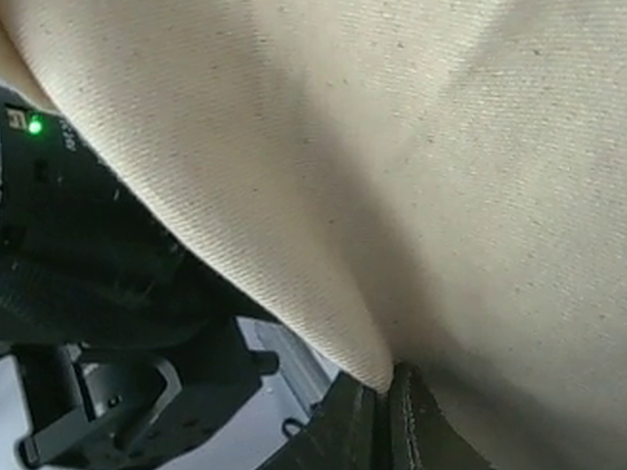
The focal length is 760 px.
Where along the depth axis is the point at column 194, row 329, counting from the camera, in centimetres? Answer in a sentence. Seen from the camera, the point at column 194, row 329 lies at a depth of 24.9 cm.
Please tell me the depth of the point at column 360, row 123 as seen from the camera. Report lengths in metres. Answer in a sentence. In this image, the depth of the point at column 360, row 123 is roughly 0.123 m.
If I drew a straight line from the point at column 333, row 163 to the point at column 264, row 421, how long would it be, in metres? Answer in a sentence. The Euclidean distance from the point at column 333, row 163 to the point at column 264, row 421 measures 0.785 m.
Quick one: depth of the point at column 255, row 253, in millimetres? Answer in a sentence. From the lens, the point at column 255, row 253 is about 128 mm away.
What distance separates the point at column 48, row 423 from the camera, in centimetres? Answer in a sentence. The distance between the lens and the point at column 48, row 423 is 27.5 cm.
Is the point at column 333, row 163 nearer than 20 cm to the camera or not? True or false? true
